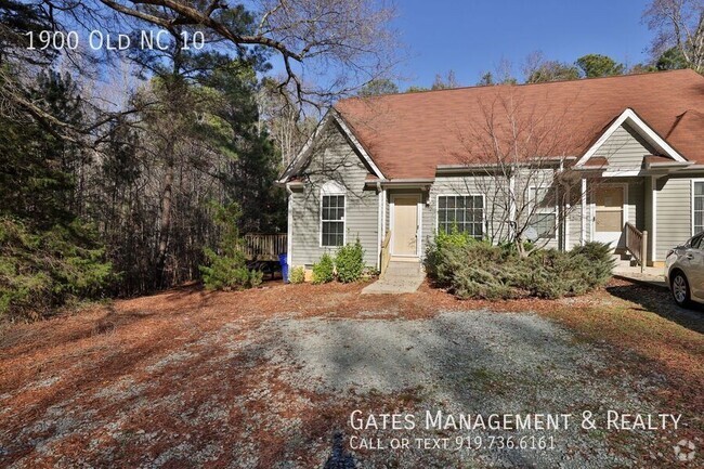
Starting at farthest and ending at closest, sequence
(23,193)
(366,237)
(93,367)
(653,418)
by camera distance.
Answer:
(366,237) > (23,193) > (93,367) > (653,418)

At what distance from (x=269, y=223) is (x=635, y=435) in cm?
1760

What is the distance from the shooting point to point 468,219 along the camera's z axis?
11.7 metres

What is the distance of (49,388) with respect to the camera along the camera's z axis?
4.66 meters

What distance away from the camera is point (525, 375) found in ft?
14.0

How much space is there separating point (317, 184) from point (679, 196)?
35.6 feet

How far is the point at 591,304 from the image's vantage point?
7.53 m

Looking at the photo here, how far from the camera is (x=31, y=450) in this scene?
10.7 feet

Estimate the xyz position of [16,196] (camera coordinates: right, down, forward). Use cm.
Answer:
(-806, -91, 859)

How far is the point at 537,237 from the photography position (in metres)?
10.7

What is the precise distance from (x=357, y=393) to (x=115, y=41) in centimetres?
1215

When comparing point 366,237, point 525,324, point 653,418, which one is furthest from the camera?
point 366,237

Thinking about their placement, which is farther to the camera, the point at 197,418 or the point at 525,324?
the point at 525,324

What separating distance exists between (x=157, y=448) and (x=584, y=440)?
3.67 metres

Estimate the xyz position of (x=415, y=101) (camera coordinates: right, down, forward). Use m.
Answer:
(2.73, -5.75, 15.41)

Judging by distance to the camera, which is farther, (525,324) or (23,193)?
(23,193)

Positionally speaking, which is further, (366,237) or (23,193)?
(366,237)

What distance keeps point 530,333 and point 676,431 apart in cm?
279

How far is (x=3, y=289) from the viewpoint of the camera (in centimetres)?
775

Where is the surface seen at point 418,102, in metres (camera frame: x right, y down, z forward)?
(2.85, -5.66, 15.31)

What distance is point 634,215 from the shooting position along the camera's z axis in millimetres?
10961

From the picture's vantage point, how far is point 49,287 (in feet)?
28.6

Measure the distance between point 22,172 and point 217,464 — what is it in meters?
9.48
